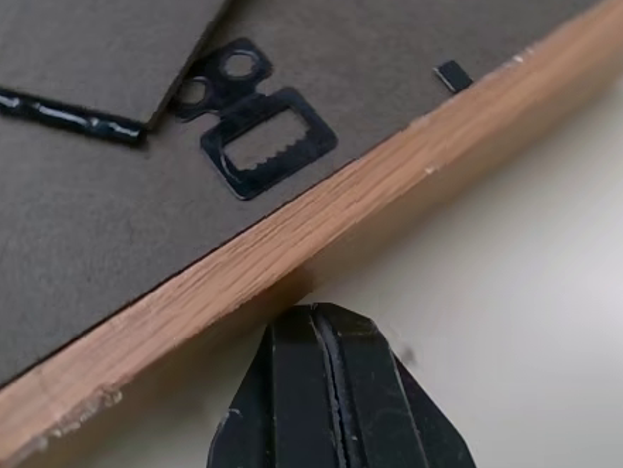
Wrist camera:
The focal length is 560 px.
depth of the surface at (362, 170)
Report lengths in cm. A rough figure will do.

9 cm.

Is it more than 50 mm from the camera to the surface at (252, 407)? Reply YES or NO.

YES.

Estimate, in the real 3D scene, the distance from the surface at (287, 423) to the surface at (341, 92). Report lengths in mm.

62 mm.

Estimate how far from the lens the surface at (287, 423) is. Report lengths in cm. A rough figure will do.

6 cm.

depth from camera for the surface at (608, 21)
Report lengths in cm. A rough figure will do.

11 cm.

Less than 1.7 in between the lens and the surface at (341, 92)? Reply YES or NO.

NO.

